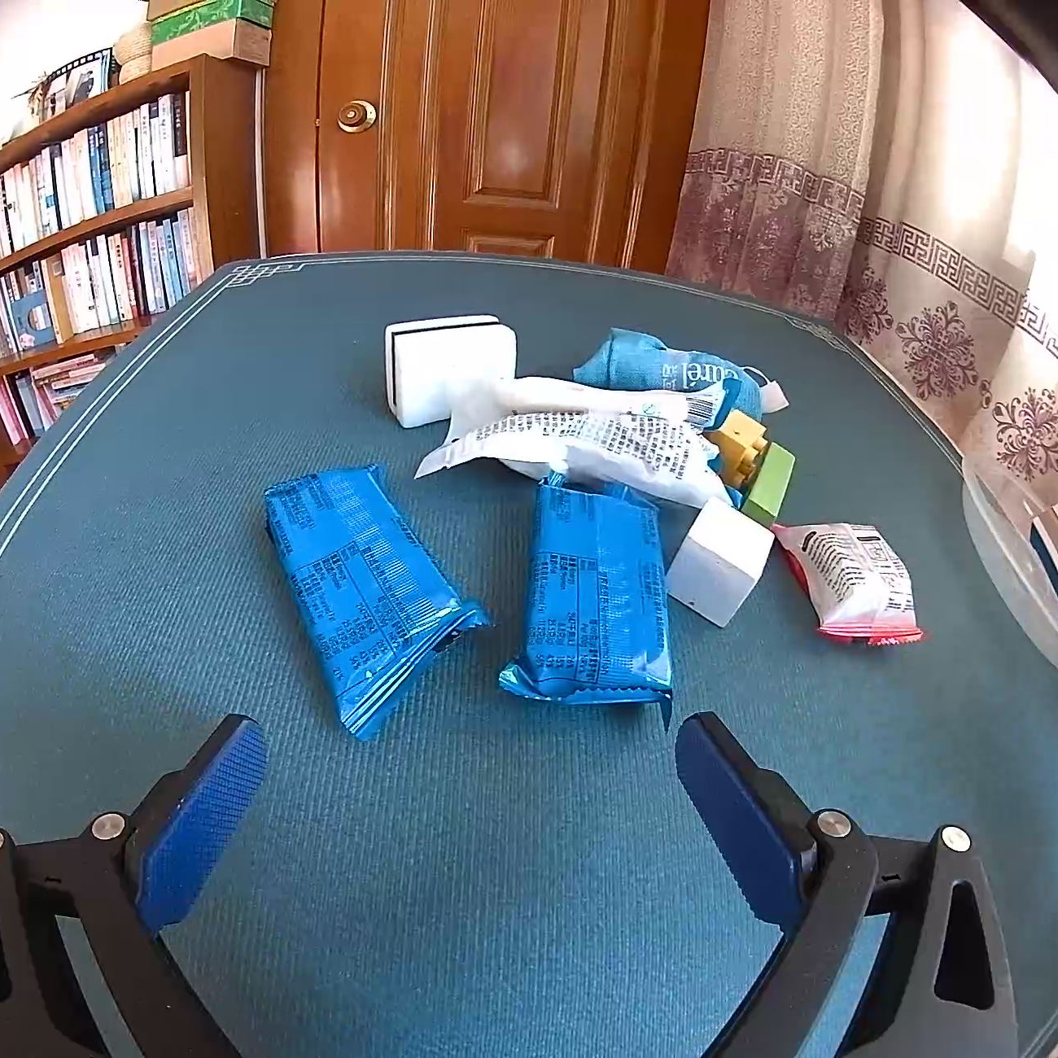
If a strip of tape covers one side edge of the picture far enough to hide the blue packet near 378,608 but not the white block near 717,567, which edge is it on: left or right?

left

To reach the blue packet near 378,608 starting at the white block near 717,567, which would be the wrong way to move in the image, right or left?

right

